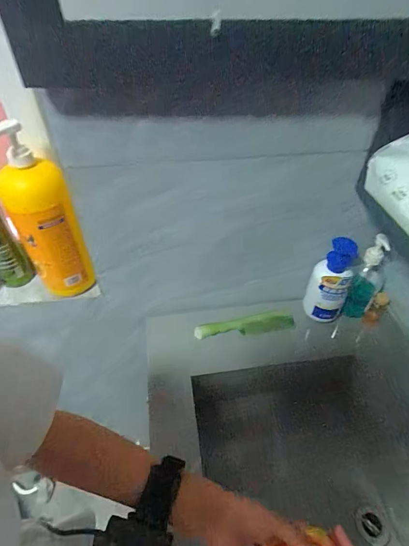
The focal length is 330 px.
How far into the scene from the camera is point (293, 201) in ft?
1.758

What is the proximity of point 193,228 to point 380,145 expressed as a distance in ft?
1.006

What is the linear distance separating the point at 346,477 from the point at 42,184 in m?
0.708

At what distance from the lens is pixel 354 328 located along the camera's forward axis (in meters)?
0.722

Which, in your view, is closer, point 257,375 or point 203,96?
point 203,96

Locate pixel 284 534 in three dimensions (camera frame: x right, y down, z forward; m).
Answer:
(0.083, 0.268, 0.338)

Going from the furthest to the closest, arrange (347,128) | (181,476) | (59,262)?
(59,262)
(347,128)
(181,476)

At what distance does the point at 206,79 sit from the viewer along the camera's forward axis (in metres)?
0.292

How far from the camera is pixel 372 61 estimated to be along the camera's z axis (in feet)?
1.304

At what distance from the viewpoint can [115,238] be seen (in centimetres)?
54.1

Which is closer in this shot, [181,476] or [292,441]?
[181,476]

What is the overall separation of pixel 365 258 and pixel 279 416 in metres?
0.348

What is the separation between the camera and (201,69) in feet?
0.873

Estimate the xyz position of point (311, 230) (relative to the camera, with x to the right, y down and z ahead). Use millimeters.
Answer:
(195, -77, 599)

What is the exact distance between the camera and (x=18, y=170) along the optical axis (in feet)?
1.527

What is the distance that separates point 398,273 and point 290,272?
0.655ft

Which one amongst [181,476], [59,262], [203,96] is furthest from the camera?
[59,262]

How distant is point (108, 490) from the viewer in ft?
1.181

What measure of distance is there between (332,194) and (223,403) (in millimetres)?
435

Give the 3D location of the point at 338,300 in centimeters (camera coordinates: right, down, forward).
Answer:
(26.0, 5.4, 63.9)

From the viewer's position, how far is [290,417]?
2.095 ft

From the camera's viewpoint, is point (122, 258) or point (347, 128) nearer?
point (347, 128)

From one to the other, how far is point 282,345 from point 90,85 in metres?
0.664
